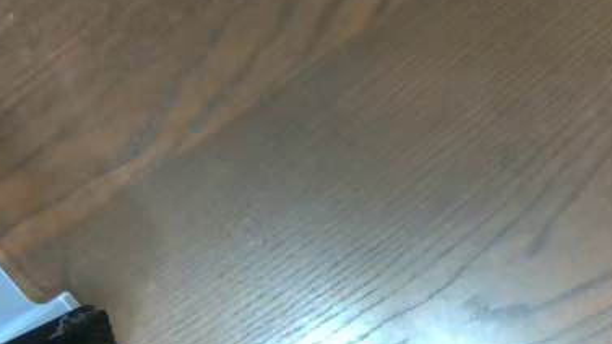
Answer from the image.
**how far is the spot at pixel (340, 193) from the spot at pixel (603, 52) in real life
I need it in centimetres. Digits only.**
18.1

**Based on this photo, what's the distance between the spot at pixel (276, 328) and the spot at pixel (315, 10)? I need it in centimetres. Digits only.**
20.1

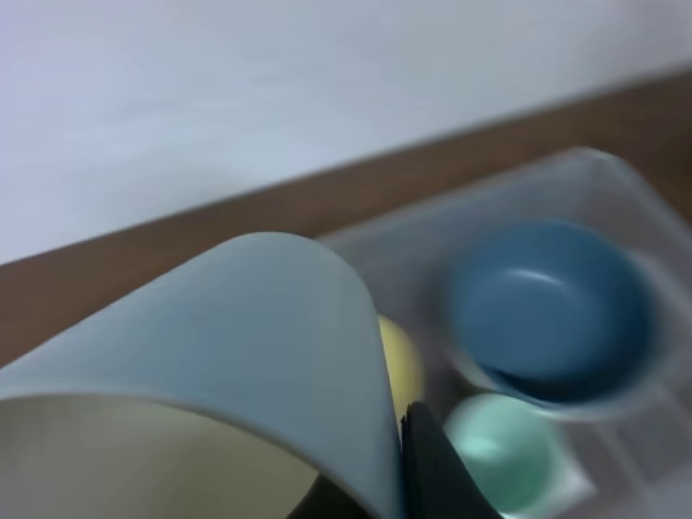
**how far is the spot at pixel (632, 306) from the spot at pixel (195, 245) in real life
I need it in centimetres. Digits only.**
44.0

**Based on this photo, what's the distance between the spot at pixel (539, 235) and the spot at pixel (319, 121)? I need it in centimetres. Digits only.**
26.5

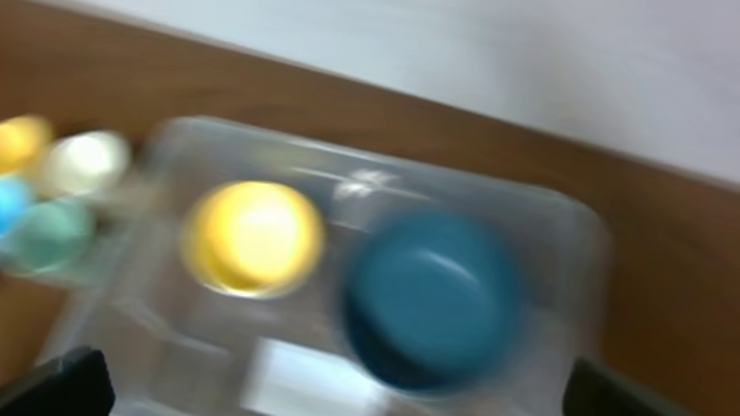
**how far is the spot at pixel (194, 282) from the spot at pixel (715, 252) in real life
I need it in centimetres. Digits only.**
56.6

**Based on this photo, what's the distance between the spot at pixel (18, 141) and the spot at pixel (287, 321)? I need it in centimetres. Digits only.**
37.7

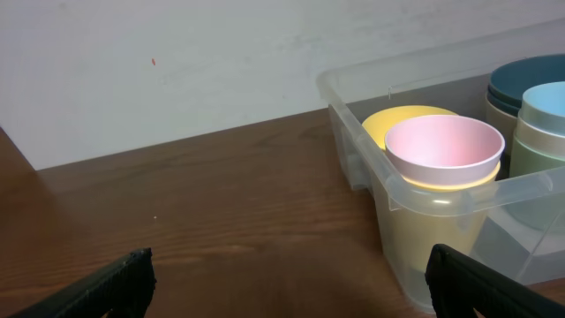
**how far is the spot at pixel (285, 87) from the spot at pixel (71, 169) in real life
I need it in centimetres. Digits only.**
49.3

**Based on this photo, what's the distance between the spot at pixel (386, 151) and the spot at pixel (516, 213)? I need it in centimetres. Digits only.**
8.5

